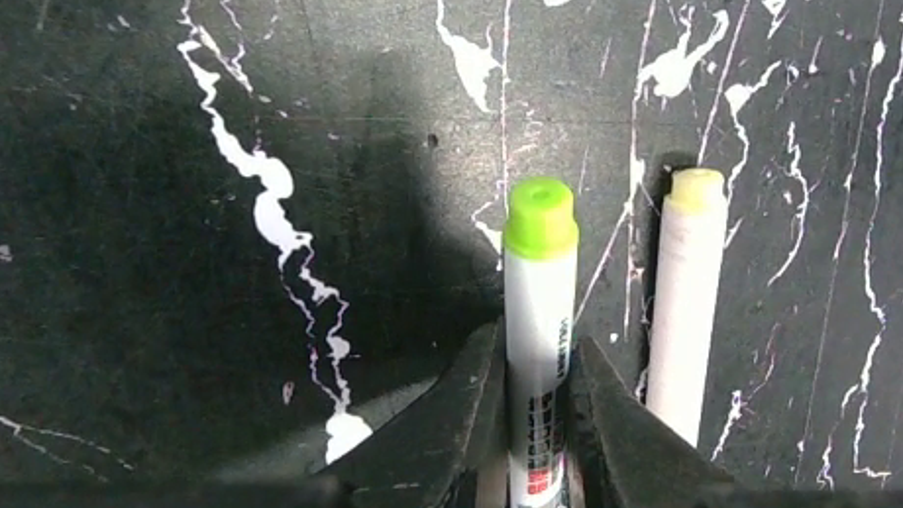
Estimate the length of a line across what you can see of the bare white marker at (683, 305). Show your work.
Real size ≈ 1.3 cm
Endpoints: (655, 303), (714, 309)
Apparent size = √((714 - 655)² + (309 - 303)²) = 59 px
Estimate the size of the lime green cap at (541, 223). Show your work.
Real size ≈ 1.1 cm
Endpoints: (541, 177), (541, 259)
Apparent size = 259 - 177 = 82 px
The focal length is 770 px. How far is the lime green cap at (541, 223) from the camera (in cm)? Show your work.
Distance from the camera = focal length · real size / apparent size = 770 · 1.1 / 82 = 10.3 cm
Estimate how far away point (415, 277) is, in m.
0.140
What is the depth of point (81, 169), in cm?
10.8
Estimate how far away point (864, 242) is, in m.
0.196
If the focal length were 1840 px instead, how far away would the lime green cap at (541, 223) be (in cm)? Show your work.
Distance from the camera = focal length · real size / apparent size = 1840 · 1.1 / 82 = 24.7 cm
